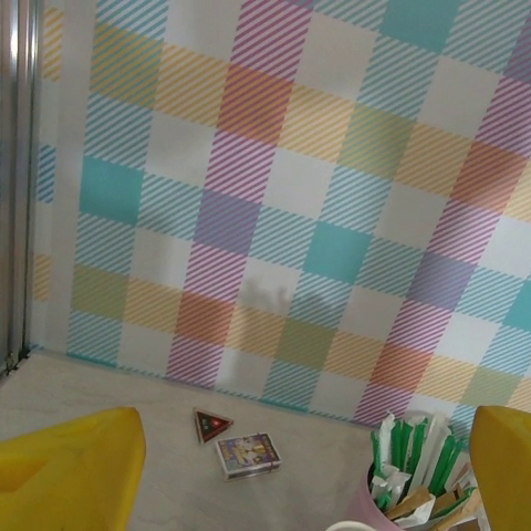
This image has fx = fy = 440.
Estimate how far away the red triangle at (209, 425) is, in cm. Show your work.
Actual span: about 5.1 cm
Endpoints: (204, 443), (214, 413)
Span in the image = sqrt((214 - 204)^2 + (443 - 413)^2) = 32 px
Depth = focal length * actual span / span in the image = 440 * 5.1 / 32 = 70.1 cm
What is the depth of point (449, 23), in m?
0.546
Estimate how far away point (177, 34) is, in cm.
55.1
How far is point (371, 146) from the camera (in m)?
0.610
